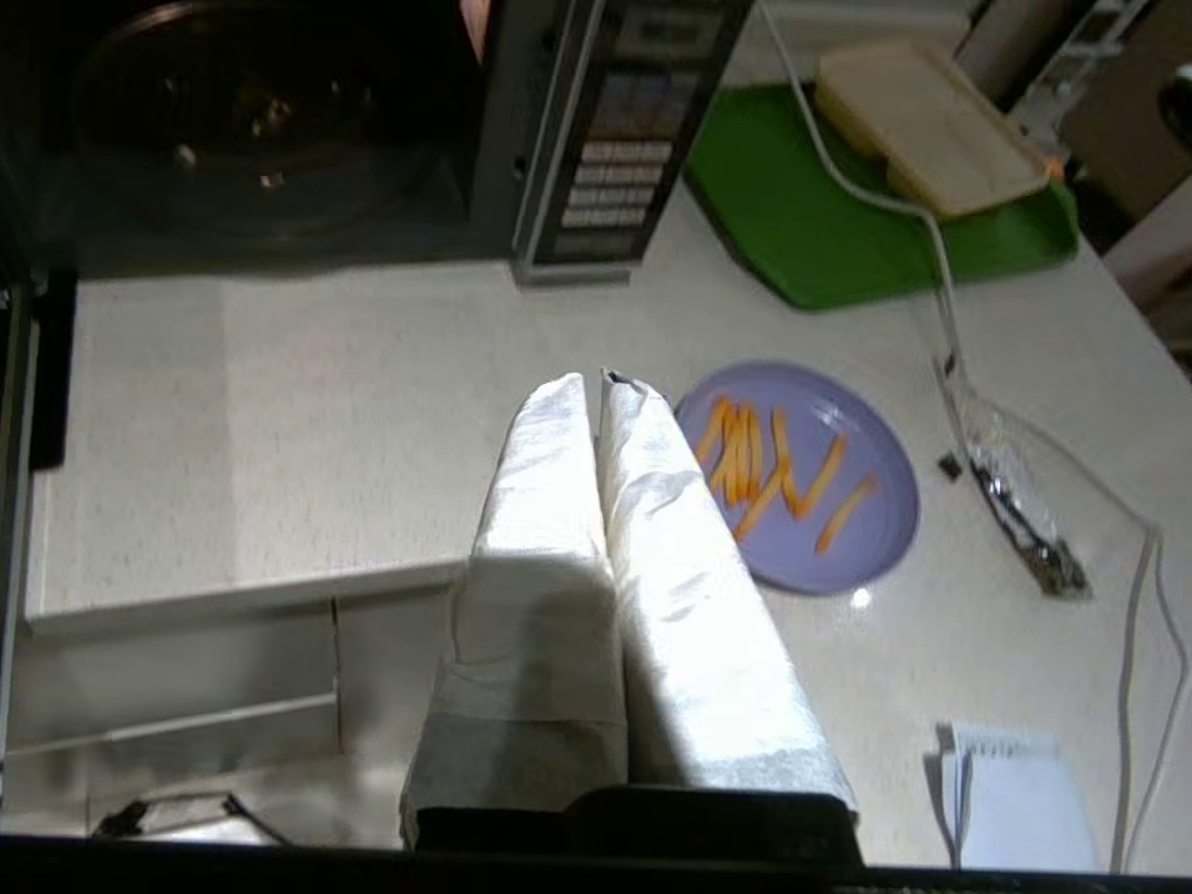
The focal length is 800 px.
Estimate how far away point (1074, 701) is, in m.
0.571
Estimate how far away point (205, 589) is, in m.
0.527
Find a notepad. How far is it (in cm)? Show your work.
Position in the image: (1016, 796)
Endpoints: (929, 795), (1081, 799)
Apparent span = √((1081 - 929)² + (799 - 795)²) = 152 px
Real span ≈ 10.1 cm
Depth = focal length × real span / apparent span = 800 × 10.1 / 152 = 53.2 cm
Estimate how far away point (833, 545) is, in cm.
60.9
